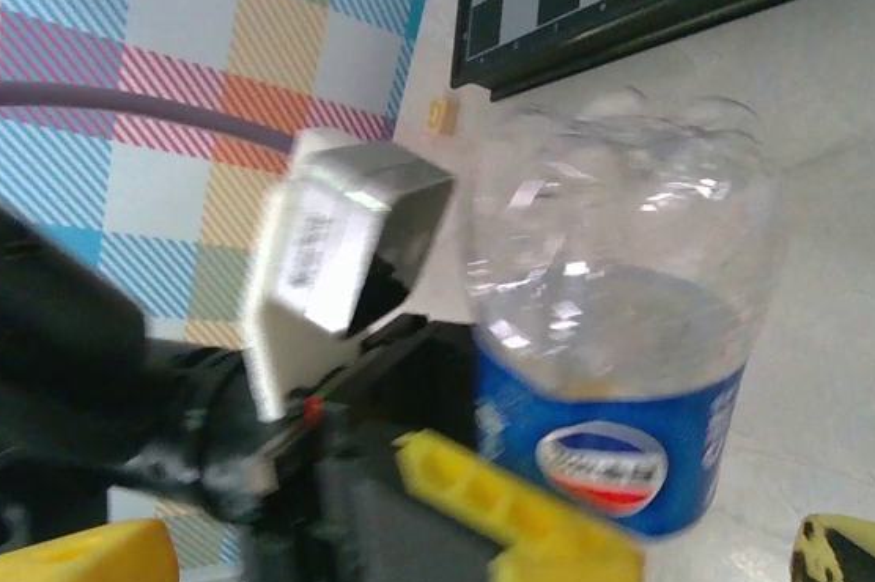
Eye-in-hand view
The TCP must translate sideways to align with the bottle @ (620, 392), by 2.7cm right.
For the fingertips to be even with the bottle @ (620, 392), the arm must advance 3.4cm.
